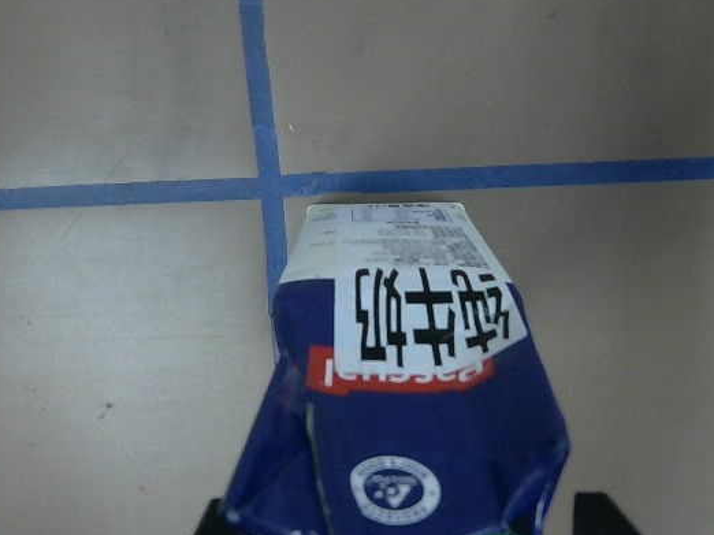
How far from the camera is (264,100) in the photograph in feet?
0.908

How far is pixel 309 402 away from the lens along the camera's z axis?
142 millimetres

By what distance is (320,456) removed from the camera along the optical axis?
0.130m

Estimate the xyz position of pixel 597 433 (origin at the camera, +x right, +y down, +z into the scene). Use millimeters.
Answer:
(124, 85, 325)

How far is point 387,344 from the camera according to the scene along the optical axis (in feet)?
0.535

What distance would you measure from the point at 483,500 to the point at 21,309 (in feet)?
0.882

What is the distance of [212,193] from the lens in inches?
11.42

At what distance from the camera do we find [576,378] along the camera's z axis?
12.42 inches

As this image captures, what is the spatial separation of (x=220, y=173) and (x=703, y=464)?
0.286 meters

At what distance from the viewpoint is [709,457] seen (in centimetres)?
32.8

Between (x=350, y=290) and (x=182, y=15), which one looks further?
(x=182, y=15)

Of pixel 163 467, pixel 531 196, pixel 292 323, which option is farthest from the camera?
pixel 163 467

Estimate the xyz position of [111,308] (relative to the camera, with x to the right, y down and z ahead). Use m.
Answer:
(-0.119, 0.020, 0.309)

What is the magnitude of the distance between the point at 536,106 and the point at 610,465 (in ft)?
0.626

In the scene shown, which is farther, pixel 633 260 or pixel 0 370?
pixel 0 370

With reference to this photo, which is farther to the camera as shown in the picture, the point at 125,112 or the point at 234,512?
the point at 125,112

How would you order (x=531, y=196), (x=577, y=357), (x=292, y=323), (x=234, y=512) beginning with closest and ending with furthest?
1. (x=234, y=512)
2. (x=292, y=323)
3. (x=531, y=196)
4. (x=577, y=357)

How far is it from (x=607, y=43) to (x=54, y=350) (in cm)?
29.3

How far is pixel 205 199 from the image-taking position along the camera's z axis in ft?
0.955

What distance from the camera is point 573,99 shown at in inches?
10.79

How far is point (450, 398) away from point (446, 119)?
0.164 metres

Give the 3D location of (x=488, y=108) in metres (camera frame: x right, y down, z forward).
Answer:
(0.057, -0.068, 0.276)

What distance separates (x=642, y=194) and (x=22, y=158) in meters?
0.278
